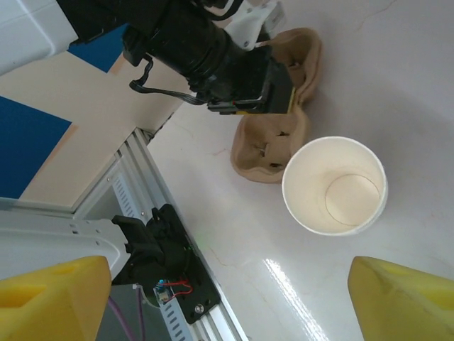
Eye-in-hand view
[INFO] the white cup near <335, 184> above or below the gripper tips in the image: above
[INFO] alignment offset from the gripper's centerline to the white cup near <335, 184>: 5.1 in to the right and 3.8 in down
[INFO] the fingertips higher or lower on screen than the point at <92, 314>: higher
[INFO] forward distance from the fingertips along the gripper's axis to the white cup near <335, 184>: 9.0 in
